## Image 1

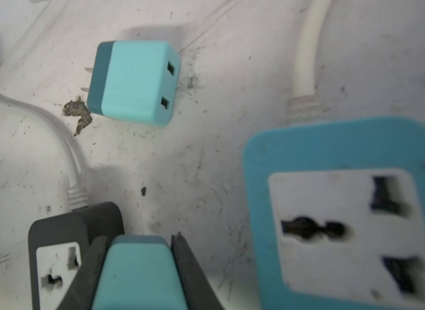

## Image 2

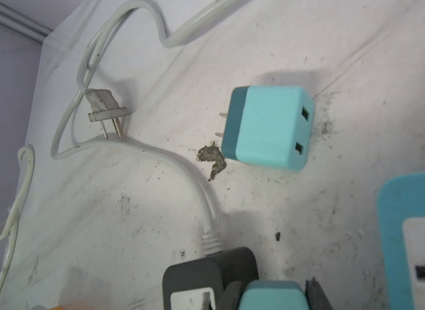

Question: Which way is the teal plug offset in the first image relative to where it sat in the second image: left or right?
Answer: left

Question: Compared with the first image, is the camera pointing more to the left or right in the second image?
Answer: left

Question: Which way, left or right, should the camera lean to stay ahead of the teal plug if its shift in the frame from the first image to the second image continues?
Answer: right

